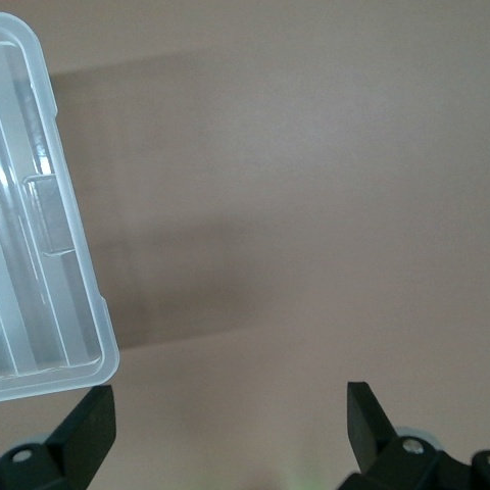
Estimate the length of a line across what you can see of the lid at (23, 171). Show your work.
Actual size ≈ 41.2 cm
Opposite edges: (23, 21), (23, 396)
Size in pixels = 396 − 21 = 375 px
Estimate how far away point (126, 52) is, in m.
0.553
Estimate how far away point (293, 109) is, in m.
0.570
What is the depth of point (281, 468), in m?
0.677
